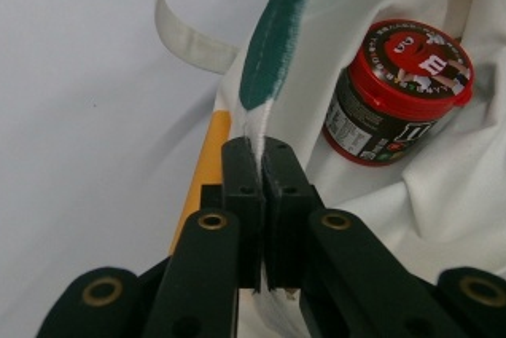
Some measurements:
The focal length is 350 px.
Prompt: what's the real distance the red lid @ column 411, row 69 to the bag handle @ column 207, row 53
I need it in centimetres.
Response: 13.8 centimetres

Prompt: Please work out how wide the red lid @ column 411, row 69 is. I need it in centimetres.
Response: 6.3 centimetres

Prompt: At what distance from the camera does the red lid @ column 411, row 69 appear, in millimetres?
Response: 184 millimetres

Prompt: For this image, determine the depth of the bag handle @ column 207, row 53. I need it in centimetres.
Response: 26.0 centimetres

